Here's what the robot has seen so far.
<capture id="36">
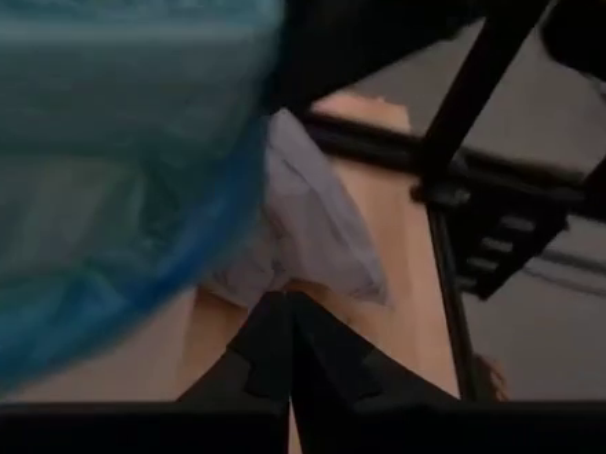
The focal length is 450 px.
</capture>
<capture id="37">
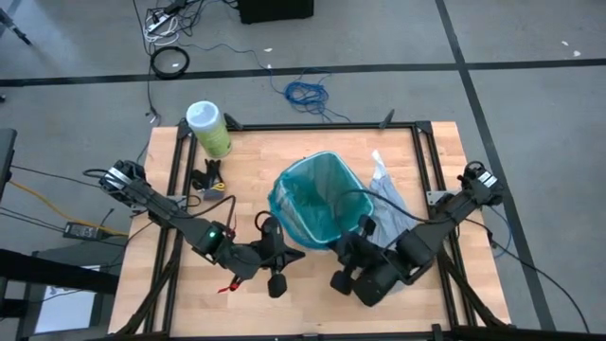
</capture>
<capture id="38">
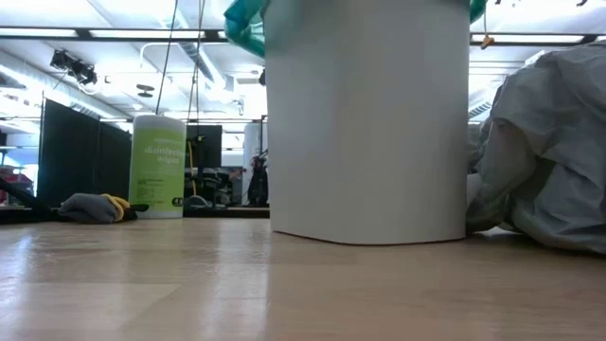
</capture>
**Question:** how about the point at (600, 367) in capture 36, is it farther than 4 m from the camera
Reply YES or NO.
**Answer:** NO

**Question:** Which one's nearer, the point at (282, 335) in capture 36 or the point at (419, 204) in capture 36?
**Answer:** point at (282, 335) in capture 36

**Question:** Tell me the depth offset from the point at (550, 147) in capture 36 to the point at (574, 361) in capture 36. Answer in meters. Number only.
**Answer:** -0.95

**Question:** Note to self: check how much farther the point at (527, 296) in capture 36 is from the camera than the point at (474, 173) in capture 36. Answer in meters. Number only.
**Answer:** 1.02

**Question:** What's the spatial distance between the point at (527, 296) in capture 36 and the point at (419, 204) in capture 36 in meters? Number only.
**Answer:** 1.26

